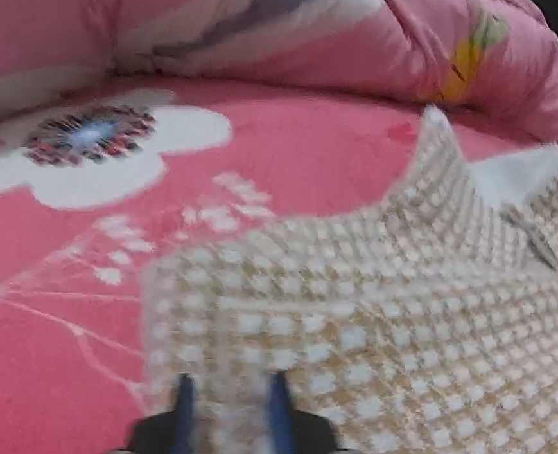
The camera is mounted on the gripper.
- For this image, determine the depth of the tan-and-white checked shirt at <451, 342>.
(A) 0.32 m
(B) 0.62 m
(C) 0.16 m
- C
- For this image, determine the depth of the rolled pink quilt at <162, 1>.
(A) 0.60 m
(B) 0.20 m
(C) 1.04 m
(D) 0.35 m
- D
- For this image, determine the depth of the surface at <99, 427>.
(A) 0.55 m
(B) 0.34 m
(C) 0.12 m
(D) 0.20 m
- C
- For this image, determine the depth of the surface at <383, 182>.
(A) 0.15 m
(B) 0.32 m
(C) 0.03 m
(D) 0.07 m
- B
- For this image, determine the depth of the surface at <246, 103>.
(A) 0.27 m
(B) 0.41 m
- B
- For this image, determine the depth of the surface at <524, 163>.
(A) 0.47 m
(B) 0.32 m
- B
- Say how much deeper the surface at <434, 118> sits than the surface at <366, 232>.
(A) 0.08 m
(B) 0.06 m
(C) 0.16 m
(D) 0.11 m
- B
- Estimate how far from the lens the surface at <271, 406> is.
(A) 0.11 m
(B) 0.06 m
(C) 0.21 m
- A
